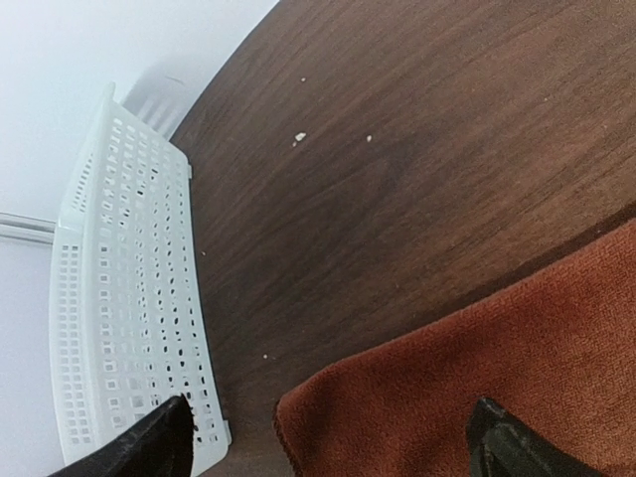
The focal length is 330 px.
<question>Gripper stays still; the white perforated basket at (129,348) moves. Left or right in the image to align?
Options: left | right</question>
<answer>right</answer>
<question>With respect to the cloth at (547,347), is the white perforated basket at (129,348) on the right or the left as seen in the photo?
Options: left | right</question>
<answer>left</answer>
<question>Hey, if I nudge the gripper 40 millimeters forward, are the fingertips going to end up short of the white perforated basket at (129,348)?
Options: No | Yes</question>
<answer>Yes</answer>
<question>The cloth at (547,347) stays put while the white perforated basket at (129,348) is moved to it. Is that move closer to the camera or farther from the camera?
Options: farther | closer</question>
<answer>closer</answer>
